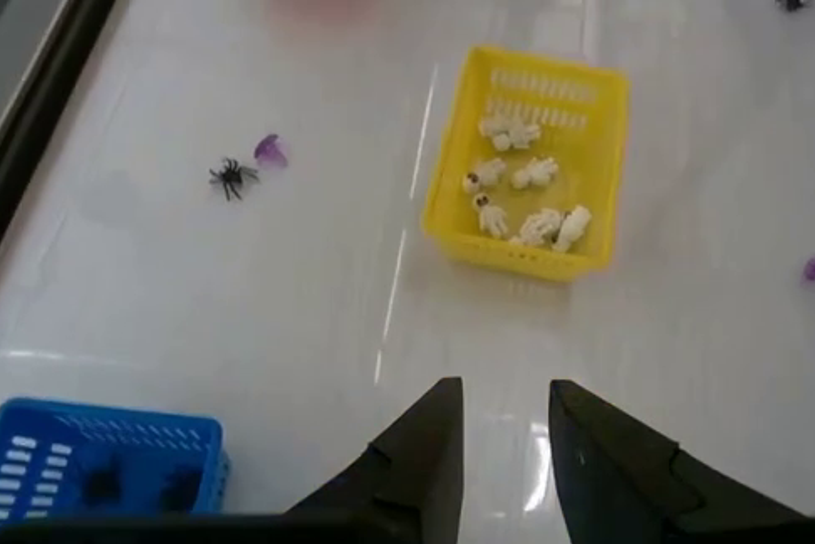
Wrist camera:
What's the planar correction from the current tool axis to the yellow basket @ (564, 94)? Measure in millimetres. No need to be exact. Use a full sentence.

The in-plane displacement from the gripper axis to the yellow basket @ (564, 94) amounts to 63 mm to the right and 66 mm up.

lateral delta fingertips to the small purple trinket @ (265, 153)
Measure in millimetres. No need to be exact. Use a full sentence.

Centering the tool tip on the small purple trinket @ (265, 153) calls for a sideways translation of 153 mm to the left.

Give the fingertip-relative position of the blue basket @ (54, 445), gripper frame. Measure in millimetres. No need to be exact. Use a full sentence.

In the tool frame, the blue basket @ (54, 445) is offset from the fingertips by 233 mm to the left, 116 mm down and 154 mm forward.

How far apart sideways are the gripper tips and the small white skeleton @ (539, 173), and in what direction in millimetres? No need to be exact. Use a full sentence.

The left/right gap between the gripper fingers and the small white skeleton @ (539, 173) measures 45 mm to the right.

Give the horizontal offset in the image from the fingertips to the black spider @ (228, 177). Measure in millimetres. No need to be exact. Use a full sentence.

The lateral offset of the black spider @ (228, 177) from the gripper fingertips is 175 mm to the left.

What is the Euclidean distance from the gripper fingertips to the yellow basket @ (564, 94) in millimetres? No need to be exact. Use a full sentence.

The gap from the gripper tips to the yellow basket @ (564, 94) is around 328 mm.

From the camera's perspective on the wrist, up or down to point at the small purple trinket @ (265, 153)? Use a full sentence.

In the wrist camera image, pointing straight at the small purple trinket @ (265, 153) requires the gripper to move up.

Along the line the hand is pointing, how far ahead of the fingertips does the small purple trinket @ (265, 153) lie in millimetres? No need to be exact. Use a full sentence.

The remaining forward travel before the fingers are even with the small purple trinket @ (265, 153) is 313 mm.

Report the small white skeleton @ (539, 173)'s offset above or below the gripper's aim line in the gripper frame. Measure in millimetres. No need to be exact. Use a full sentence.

In the eye-in-hand camera, the up/down gap between the gripper's aim and the small white skeleton @ (539, 173) is 13 mm up.

